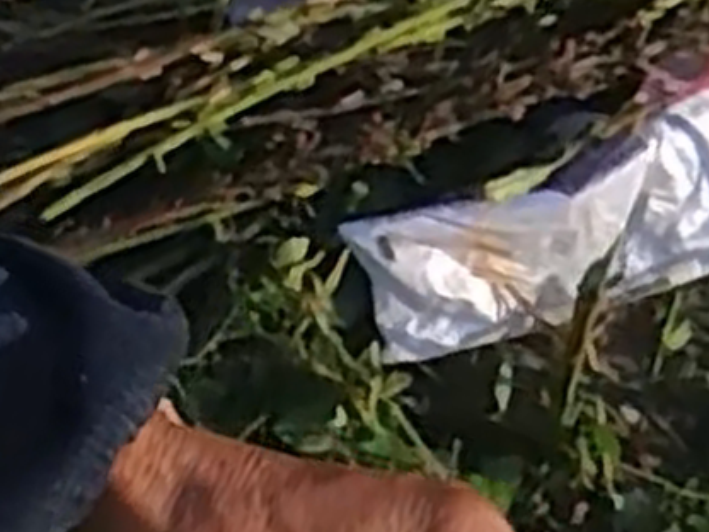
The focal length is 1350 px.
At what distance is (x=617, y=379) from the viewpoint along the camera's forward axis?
1.33 metres

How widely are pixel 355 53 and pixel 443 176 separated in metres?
0.15

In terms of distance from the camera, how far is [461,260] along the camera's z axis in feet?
4.36

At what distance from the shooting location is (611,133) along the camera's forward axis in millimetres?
1347

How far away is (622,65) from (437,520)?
3.605 feet

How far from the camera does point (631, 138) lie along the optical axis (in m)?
1.34

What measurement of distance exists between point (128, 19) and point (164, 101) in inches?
9.20

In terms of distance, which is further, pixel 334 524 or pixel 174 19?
pixel 174 19

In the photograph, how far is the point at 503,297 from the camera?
4.386ft

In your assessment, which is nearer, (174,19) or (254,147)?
(254,147)

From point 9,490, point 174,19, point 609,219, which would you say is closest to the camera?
point 9,490

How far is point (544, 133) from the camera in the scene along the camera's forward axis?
4.488 ft

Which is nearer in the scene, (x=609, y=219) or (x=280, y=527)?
(x=280, y=527)

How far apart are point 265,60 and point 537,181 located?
29.0 centimetres

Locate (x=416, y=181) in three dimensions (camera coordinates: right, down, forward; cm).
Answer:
(5.9, -8.2, 134.3)

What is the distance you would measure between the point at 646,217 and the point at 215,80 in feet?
1.44

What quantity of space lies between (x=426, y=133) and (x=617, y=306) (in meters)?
0.25

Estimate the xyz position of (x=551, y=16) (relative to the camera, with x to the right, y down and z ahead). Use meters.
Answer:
(0.207, -0.266, 1.498)

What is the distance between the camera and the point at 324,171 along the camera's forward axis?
1.34 metres

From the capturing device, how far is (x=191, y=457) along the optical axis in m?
0.34

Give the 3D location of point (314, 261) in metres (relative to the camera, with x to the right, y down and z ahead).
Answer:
(-0.039, -0.004, 1.296)

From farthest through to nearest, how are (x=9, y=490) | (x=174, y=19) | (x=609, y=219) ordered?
(x=174, y=19)
(x=609, y=219)
(x=9, y=490)

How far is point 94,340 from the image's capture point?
0.32m
